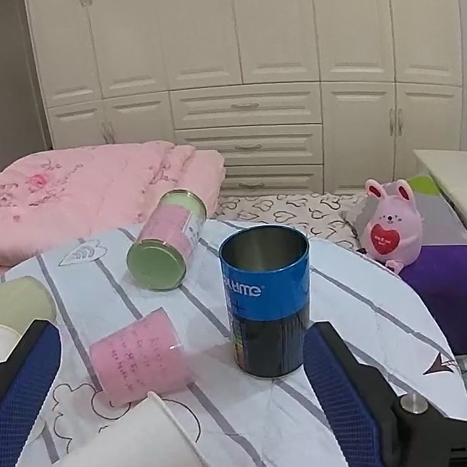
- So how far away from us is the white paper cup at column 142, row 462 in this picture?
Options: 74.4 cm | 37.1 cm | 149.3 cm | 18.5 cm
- 18.5 cm
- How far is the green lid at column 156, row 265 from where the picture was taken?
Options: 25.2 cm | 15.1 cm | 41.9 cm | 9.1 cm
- 41.9 cm
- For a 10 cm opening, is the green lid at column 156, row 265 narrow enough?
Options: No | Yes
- Yes
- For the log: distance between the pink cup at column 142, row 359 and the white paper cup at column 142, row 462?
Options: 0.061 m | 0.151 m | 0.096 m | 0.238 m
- 0.096 m
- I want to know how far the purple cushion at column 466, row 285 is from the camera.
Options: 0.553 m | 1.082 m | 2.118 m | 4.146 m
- 0.553 m
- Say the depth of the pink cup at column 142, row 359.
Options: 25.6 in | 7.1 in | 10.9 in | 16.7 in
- 10.9 in
